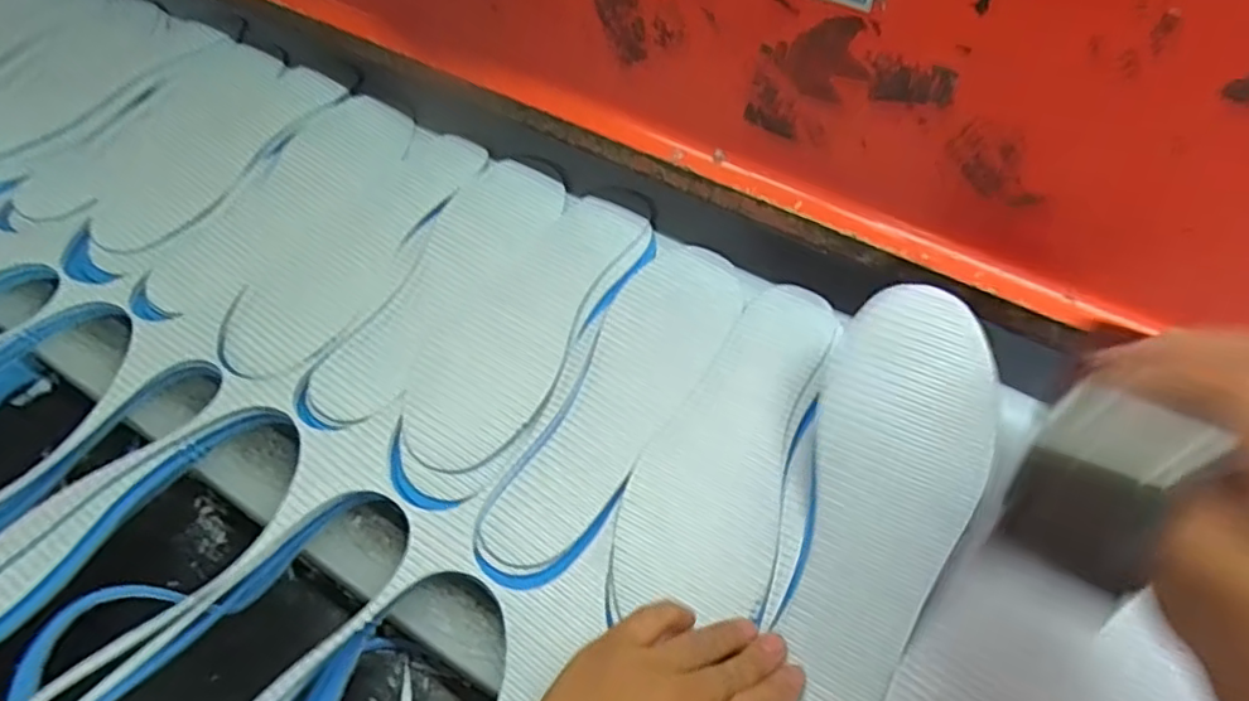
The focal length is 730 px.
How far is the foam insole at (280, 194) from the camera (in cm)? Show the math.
Edge pixels: (171, 315), (390, 107)
True span ≈ 24.2 cm
Span in the image = sqrt((390 - 171)^2 + (315 - 107)^2) = 302 px
Distance from the camera = focal length * true span / span in the image = 730 * 24.2 / 302 = 58.5 cm
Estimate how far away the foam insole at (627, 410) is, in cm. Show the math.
Edge pixels: (711, 253), (499, 571)
True span ≈ 25.1 cm
Span in the image = sqrt((711 - 499)^2 + (571 - 253)^2) = 382 px
Distance from the camera = focal length * true span / span in the image = 730 * 25.1 / 382 = 48.0 cm
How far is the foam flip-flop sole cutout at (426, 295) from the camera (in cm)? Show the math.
Edge pixels: (538, 171), (315, 417)
True span ≈ 24.3 cm
Span in the image = sqrt((538 - 315)^2 + (417 - 171)^2) = 332 px
Distance from the camera = focal length * true span / span in the image = 730 * 24.3 / 332 = 53.4 cm
